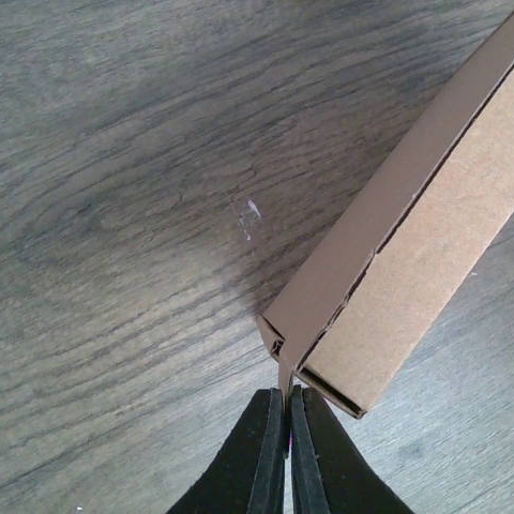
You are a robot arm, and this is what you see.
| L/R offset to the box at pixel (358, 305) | right: 2cm |
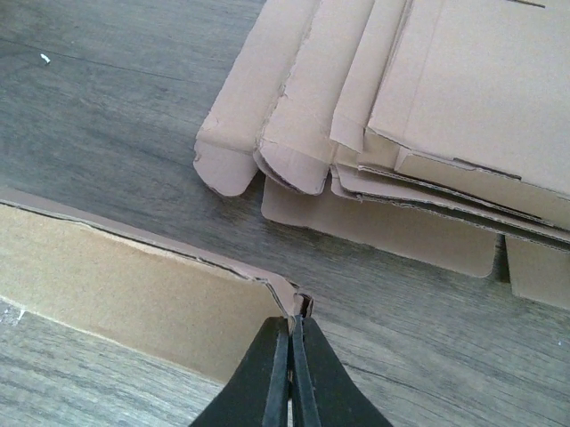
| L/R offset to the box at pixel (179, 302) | left: 4cm |
